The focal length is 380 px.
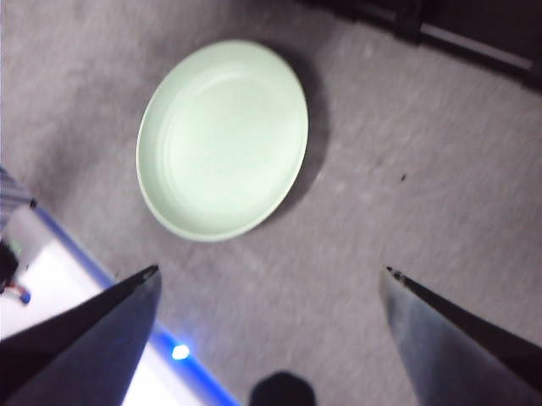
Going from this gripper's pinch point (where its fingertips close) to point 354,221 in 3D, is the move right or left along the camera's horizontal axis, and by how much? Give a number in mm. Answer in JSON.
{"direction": "right", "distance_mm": 69}

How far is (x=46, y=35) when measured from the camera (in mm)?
556

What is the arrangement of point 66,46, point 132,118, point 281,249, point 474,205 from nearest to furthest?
point 474,205 < point 281,249 < point 132,118 < point 66,46

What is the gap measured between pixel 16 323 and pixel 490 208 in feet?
1.842

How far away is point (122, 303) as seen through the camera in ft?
0.325

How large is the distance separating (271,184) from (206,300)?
137mm

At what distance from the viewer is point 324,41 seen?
1.239ft

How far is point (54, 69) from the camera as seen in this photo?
21.11 inches

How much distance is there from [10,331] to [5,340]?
531 millimetres

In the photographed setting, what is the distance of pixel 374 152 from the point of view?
1.123ft

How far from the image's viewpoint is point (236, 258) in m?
0.385

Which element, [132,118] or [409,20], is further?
[132,118]

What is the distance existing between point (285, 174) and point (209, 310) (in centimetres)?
15.9

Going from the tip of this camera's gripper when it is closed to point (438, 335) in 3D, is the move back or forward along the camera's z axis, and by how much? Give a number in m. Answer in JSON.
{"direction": "back", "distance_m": 0.036}

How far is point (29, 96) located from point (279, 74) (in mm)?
402

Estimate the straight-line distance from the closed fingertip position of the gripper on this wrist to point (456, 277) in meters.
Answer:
0.222

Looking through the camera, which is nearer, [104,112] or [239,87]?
[239,87]

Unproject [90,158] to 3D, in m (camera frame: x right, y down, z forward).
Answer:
(-0.237, -0.055, 0.486)

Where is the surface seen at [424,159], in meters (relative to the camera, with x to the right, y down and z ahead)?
(0.124, -0.036, 0.324)

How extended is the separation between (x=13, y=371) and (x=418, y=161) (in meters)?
0.316

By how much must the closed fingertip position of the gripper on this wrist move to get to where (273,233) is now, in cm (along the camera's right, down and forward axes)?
(-0.4, 0.6, 23.9)

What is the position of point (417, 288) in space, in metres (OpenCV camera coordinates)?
(0.041, 0.026, 0.114)

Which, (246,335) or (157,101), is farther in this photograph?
(157,101)

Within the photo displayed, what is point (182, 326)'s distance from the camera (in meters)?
0.398

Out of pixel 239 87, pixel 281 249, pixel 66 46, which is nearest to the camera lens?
pixel 281 249

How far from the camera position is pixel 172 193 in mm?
423

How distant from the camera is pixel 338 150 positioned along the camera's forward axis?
0.357 m
